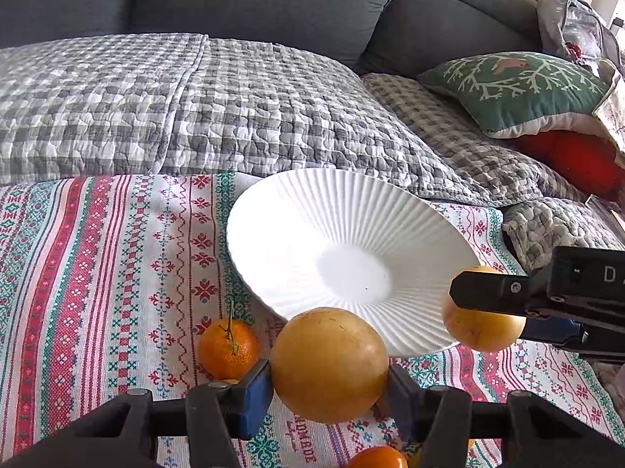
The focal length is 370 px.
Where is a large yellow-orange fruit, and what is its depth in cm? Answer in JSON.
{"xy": [328, 365], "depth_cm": 12.1}
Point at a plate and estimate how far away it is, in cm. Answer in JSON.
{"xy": [290, 223], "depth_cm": 31.1}
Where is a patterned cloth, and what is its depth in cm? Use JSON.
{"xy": [66, 292], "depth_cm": 21.7}
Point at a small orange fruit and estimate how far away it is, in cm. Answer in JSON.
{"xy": [378, 459], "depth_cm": 18.3}
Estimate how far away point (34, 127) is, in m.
0.264
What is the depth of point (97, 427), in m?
0.074
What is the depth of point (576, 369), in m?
0.301
